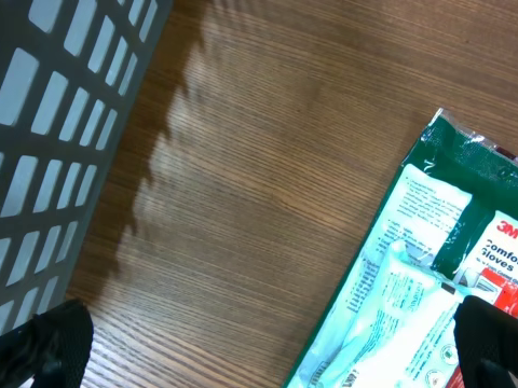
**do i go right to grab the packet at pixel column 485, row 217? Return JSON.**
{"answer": true}

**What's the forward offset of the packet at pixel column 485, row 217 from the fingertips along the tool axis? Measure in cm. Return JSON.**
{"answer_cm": 14.9}

